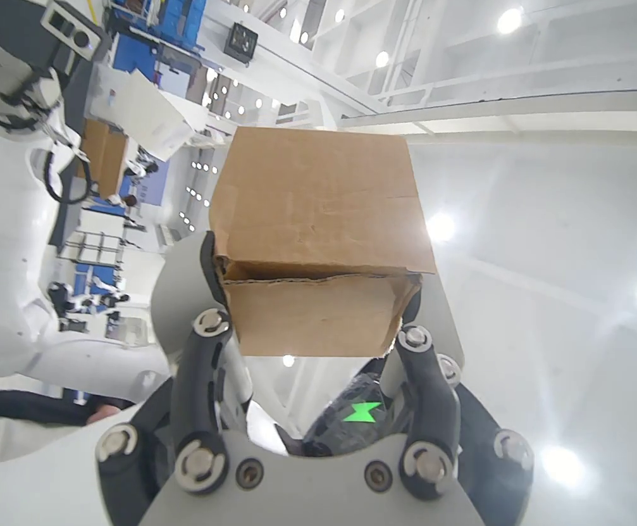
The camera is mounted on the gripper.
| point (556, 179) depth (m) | 5.20 |
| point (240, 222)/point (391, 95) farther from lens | point (391, 95) |
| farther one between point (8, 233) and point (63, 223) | point (63, 223) |
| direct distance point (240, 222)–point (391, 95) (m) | 8.40 |
